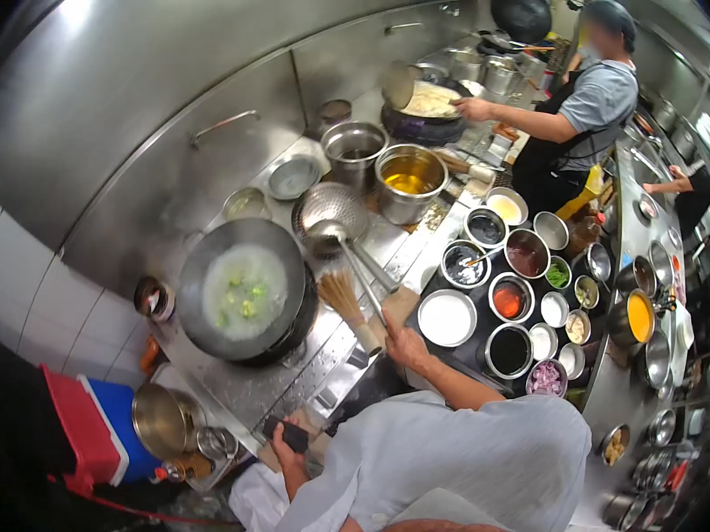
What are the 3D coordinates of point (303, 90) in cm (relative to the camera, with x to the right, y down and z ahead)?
(-23.0, -76.6, 100.2)

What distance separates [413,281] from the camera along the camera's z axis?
843mm

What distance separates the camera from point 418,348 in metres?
0.597

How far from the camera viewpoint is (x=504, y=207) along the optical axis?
0.868 m

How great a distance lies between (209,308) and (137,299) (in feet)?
1.230

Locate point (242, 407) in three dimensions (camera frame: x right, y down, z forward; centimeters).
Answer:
(-36.1, 45.7, 73.8)

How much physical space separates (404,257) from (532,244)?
0.461 meters

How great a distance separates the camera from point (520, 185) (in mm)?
1072

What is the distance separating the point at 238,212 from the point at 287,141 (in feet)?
1.390

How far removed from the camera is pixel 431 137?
110.0 centimetres

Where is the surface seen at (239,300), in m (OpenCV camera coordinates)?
(-0.353, 0.108, 0.776)

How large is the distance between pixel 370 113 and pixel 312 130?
0.956 feet

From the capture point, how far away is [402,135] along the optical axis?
1091 millimetres

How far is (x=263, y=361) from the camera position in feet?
2.678

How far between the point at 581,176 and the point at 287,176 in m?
1.257

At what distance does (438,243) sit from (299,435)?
776 millimetres

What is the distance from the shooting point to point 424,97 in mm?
1079

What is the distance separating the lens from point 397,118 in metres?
1.064
